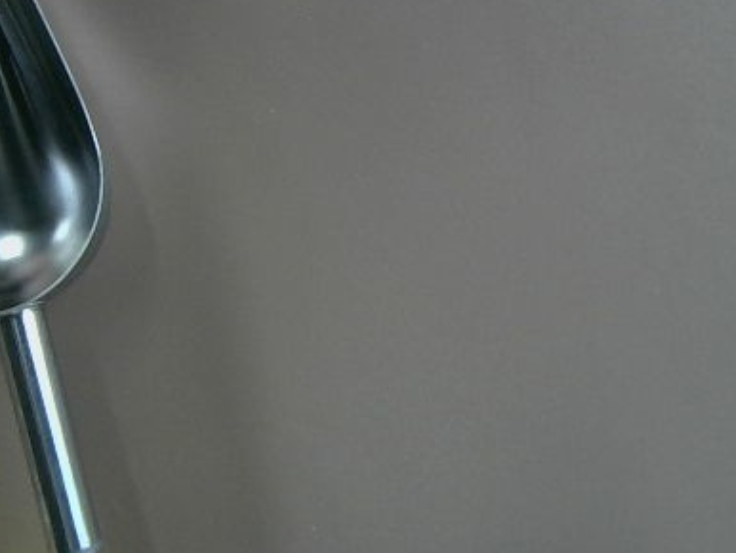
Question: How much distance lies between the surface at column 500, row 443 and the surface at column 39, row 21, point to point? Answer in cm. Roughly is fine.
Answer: Around 25 centimeters.

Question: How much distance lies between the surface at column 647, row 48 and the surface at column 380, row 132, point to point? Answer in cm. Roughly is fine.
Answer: Around 11 centimeters.

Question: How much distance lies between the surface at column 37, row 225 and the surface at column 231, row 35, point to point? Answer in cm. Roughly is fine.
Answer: Around 11 centimeters.

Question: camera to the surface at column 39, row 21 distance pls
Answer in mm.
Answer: It's about 323 millimeters away.

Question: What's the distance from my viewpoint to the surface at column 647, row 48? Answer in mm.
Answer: About 344 millimeters from the camera.

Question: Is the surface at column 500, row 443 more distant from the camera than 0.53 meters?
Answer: no

